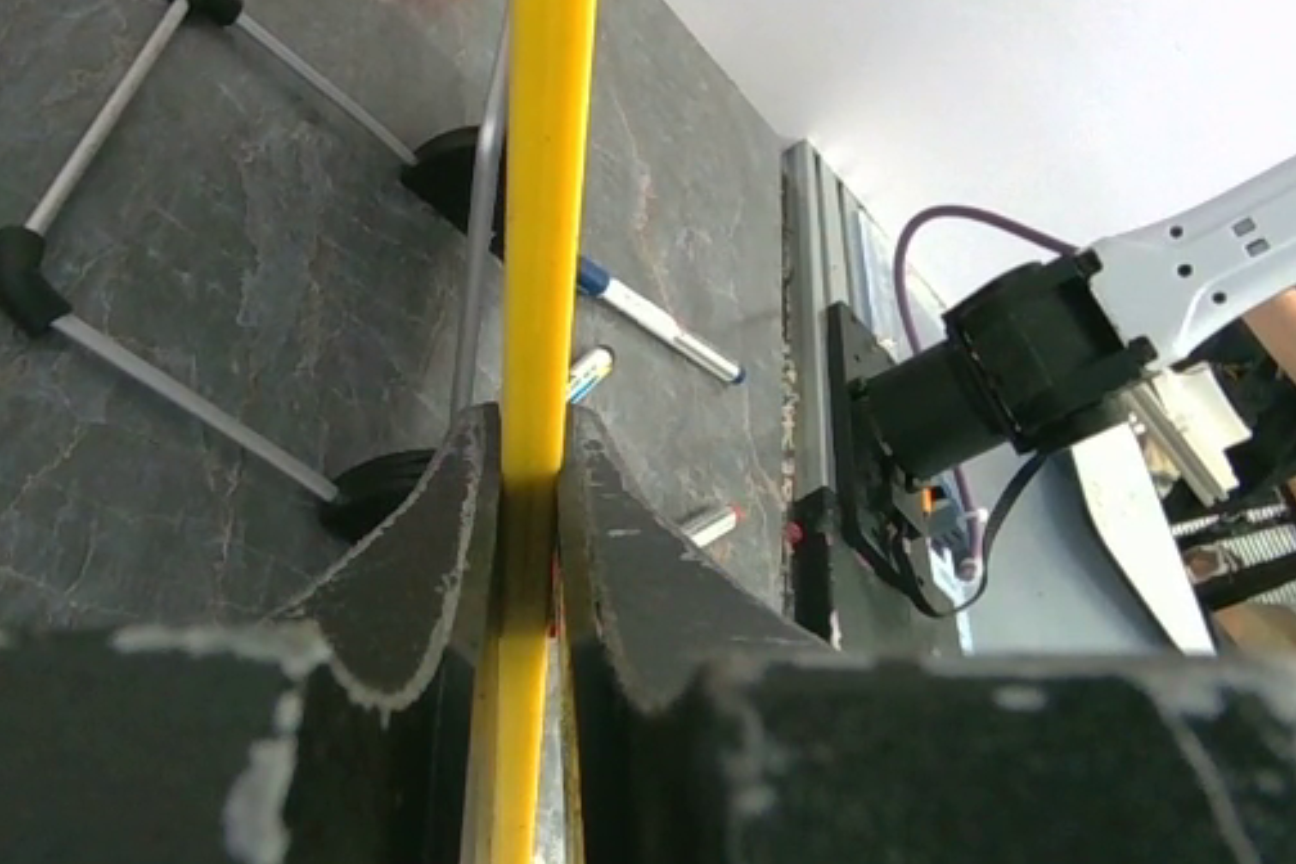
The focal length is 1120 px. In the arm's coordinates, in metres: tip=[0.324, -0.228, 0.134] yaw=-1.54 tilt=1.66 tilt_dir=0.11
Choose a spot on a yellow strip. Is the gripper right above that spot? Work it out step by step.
Yellow strip: pixel (556, 16)
Going straight down, the gripper lands at: (80, 733)
Gap right in the picture ~ -0.049 m, after correcting for the viewing angle (in raw pixels, the point is right of the landing spot)
Gap up in the picture ~ -0.022 m, after correcting for the viewing angle (in raw pixels, the point is above the landing spot)
Picture right, in the arm's axes = (cos(yaw), sin(yaw)) = (cos(-1.54), sin(-1.54)) = (0.031, -1.000)
Picture up, in the arm's axes = (-sin(yaw), cos(yaw)) = (1.000, 0.031)
Move = gap right * picture right + gap up * picture up = -0.049 * (0.031, -1.000) + (-0.022) * (1.000, 0.031) = (-0.024, 0.048) m
Target = tip + move = (0.324, -0.228) + (-0.024, 0.048) = (0.300, -0.180) m
Distance to move = sqrt((-0.024)**2 + 0.048**2) = 0.054 m
Lined up (within 0.02 m)? 0.054 >= 0.02, so no
